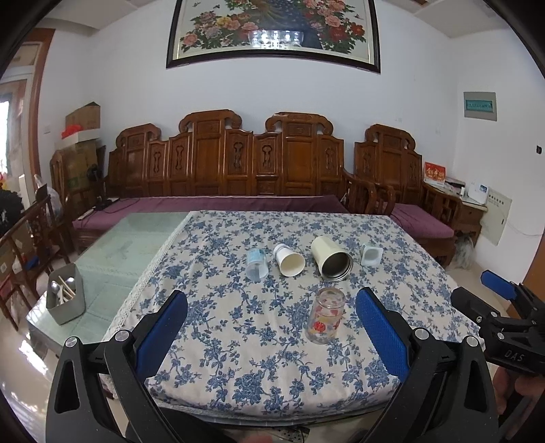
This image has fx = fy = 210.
What's the camera's distance to pixel (387, 159)?
(A) 2.5 ft
(B) 5.0 ft
Answer: B
The white paper cup at (289, 260) and the floral tablecloth at (273, 358): which of them is farther from the lens?
(A) the white paper cup
(B) the floral tablecloth
Answer: A
Of the small white cup at (370, 255) and pixel (155, 77), which is a longer way from the camera?
(A) the small white cup at (370, 255)
(B) pixel (155, 77)
Answer: B
Depth to the wooden bench at (238, 163), please.
(A) 9.3 ft
(B) 5.0 ft
(C) 17.2 ft
Answer: B
Is pixel (230, 319) out past 2 ft from the camera?
(A) Yes
(B) No
Answer: B
How far into the scene is pixel (410, 194), counting from the camera?
(A) 9.6 ft
(B) 5.1 ft
(C) 2.7 ft
Answer: B
